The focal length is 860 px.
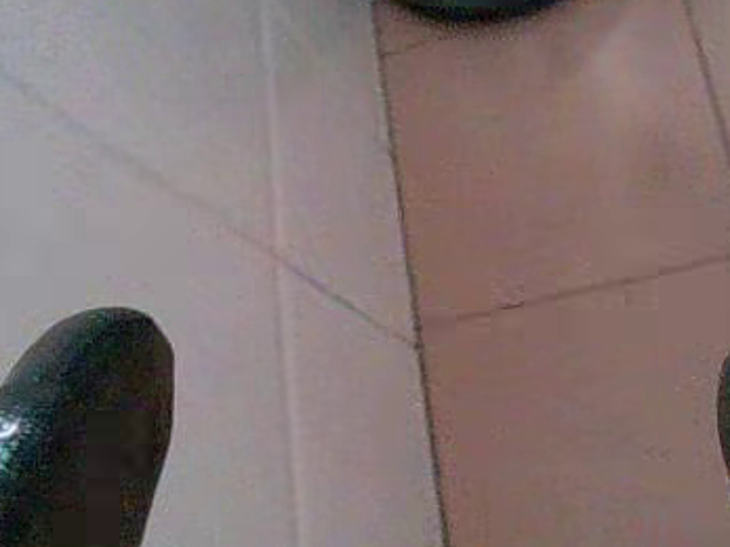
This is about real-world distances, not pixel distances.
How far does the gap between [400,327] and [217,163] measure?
300 millimetres

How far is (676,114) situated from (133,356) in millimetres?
715

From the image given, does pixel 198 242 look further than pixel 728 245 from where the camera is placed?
No

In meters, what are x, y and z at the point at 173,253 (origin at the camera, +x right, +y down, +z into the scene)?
(-0.086, -0.009, 0.391)

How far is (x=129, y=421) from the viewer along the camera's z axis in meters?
0.087

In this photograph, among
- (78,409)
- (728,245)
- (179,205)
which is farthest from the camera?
(728,245)

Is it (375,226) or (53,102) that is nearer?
(53,102)

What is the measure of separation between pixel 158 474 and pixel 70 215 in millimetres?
243

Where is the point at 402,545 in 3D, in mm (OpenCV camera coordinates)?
(28, 196, 609)

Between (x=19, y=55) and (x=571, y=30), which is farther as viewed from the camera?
(x=571, y=30)

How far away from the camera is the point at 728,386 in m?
0.099

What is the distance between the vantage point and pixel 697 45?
0.736 meters

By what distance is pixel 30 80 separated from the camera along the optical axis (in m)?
0.318

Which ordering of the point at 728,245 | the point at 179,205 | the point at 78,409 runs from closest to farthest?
the point at 78,409 → the point at 179,205 → the point at 728,245

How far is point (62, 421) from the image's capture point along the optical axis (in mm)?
72

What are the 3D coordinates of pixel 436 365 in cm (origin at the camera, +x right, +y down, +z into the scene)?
(6.3, 8.1, 74.8)

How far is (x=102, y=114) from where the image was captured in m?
0.358

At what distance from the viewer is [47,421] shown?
0.071m

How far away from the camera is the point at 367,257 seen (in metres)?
0.688

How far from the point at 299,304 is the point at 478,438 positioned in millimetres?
265

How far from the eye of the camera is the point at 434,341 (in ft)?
2.474

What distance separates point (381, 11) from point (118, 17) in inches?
20.43

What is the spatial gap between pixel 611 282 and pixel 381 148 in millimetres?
242
